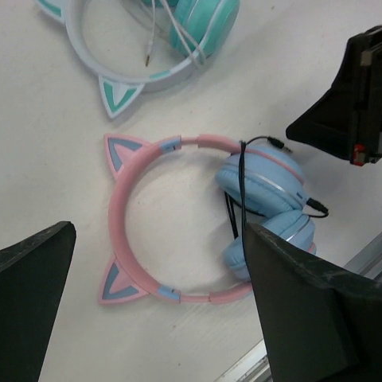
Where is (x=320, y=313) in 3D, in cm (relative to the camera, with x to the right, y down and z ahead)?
(3.1, 2.9, 7.6)

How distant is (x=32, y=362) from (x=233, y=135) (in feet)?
1.036

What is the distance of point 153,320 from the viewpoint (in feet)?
1.063

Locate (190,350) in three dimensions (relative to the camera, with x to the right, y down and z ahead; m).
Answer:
(-0.001, 0.167, 0.324)

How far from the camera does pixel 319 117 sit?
302 mm

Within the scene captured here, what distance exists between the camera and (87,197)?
335 millimetres

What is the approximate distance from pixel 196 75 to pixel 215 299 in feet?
0.844

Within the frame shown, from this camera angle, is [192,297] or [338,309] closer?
[338,309]

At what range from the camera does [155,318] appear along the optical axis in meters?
0.324

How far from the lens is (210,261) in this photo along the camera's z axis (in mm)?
344

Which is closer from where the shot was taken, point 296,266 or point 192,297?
point 296,266

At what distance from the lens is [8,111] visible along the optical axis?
0.338m

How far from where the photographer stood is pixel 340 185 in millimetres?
383

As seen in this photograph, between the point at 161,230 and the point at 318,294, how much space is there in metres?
0.273

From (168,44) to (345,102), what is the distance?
21.6cm

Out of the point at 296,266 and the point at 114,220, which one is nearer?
the point at 296,266

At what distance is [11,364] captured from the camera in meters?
0.090
